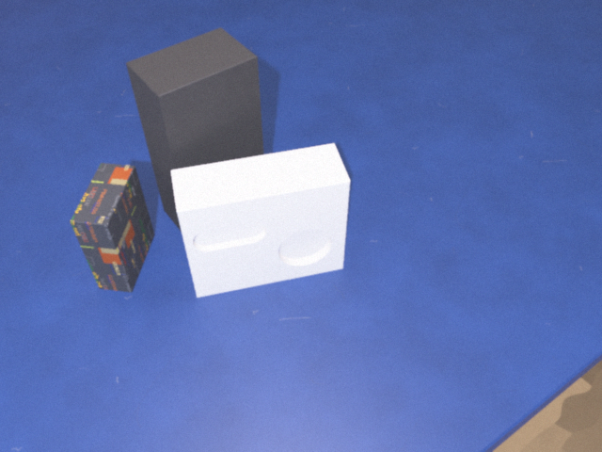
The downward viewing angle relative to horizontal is 48°.
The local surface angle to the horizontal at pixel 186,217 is 90°.
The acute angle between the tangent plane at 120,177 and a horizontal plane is 0°.
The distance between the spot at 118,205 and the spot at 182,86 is 12 cm.
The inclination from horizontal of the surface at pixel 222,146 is 90°.
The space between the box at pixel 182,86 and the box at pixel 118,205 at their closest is 2 cm.
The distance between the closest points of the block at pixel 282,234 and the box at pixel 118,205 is 4 cm.
